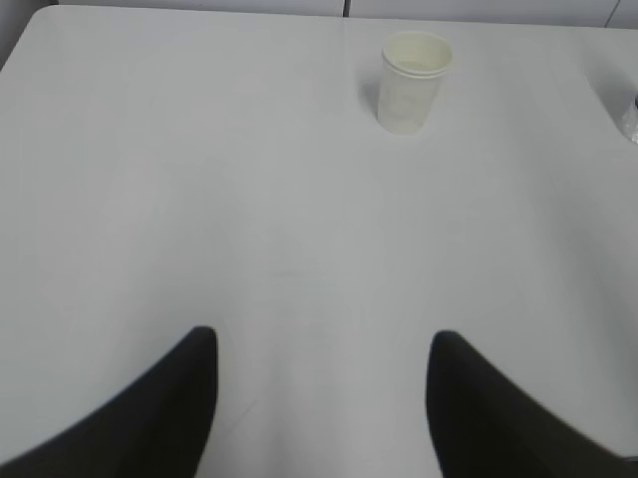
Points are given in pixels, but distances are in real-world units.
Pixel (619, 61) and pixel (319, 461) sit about 64.3 centimeters from each other.
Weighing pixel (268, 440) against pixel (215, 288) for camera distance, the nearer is pixel (268, 440).
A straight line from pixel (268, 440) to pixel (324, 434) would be 3.8 centimeters long.
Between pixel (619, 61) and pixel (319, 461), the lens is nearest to pixel (319, 461).
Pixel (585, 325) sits 40.3 centimeters from the camera.
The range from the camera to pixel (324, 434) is 33.5 centimeters.
